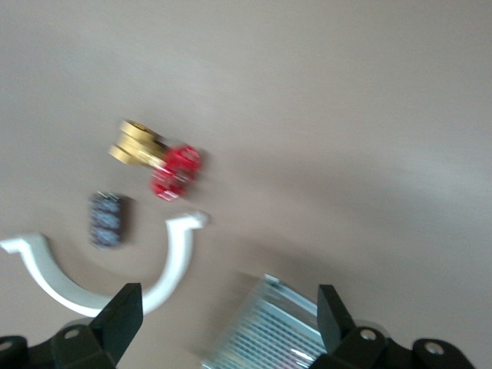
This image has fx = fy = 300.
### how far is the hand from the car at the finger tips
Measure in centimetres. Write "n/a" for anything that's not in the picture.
n/a

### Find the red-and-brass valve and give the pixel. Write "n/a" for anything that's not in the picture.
157,158

